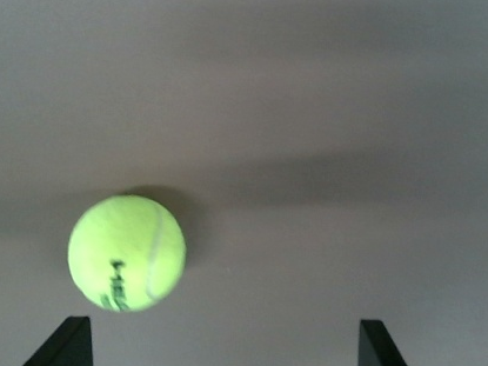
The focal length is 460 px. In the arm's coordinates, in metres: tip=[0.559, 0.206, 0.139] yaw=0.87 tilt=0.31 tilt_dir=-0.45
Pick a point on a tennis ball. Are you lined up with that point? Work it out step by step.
Tennis ball: at (127, 253)
Going straight down, the gripper lands at: (222, 171)
Error right in the image ≈ -0.052 m
Error up in the image ≈ -0.019 m
Image right, in the arm's axes = (cos(yaw), sin(yaw)) = (cos(0.87), sin(0.87)) = (0.645, 0.764)
Image up, in the arm's axes = (-sin(yaw), cos(yaw)) = (-0.764, 0.645)
Move = error right × image right + error up × image up = -0.052 × (0.645, 0.764) + (-0.019) × (-0.764, 0.645) = (-0.019, -0.052) m
New position = tip + move = (0.559, 0.206) + (-0.019, -0.052) = (0.540, 0.154) m
Distance to move = √((-0.019)² + (-0.052)²) = 0.055 m
Lined up (within 0.02 m)? 0.055 ≥ 0.02, so no
